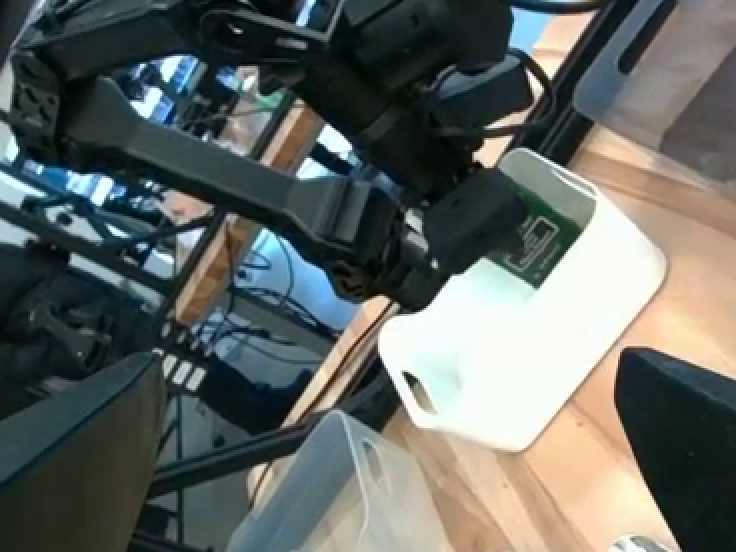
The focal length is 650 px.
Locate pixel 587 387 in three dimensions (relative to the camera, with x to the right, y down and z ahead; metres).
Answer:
(0.148, 0.075, 0.446)

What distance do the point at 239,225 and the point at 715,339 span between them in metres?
1.304

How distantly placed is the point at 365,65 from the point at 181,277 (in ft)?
4.879

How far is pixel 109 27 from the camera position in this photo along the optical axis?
1.296 feet

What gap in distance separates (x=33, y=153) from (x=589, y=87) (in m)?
0.422

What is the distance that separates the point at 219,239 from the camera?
5.273ft

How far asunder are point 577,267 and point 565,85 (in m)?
0.268

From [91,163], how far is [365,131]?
246 mm

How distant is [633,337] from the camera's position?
435 millimetres

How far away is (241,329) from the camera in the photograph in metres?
1.740

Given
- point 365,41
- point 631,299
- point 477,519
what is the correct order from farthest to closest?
point 477,519 > point 631,299 > point 365,41

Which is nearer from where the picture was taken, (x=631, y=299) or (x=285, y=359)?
(x=631, y=299)

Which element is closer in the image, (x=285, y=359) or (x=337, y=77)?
(x=337, y=77)

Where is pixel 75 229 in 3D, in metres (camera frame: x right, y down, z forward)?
(-0.808, -0.130, 1.765)

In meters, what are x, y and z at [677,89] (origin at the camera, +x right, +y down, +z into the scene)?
(0.234, -0.142, 0.501)

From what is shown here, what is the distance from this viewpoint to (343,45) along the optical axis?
35.0cm

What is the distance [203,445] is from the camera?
3490mm

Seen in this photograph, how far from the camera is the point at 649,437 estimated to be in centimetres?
10.0

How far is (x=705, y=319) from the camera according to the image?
0.395 meters

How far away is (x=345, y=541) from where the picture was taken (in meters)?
0.593

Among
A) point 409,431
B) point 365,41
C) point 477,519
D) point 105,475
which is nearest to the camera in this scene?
point 105,475

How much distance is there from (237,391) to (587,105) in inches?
87.33

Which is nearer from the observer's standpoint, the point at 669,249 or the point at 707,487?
the point at 707,487
